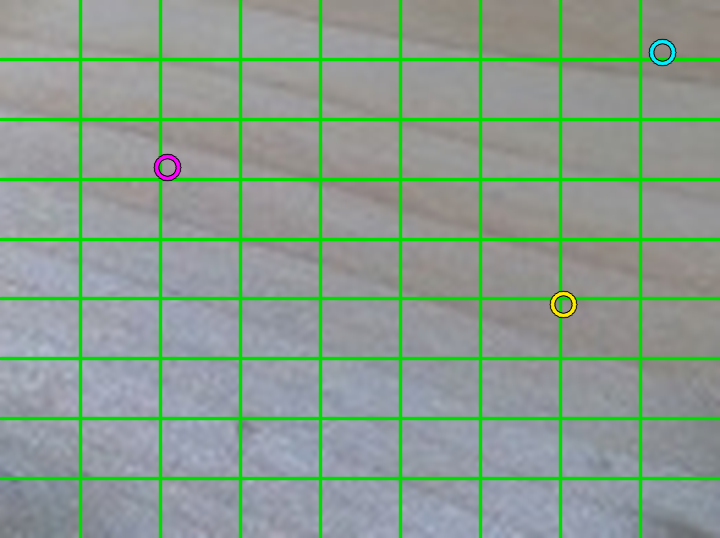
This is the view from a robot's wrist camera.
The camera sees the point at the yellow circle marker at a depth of 12.1 centimetres.
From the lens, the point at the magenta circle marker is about 12.7 centimetres away.
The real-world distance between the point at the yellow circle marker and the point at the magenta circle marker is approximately 4.3 centimetres.
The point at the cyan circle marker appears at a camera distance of 14.2 centimetres.
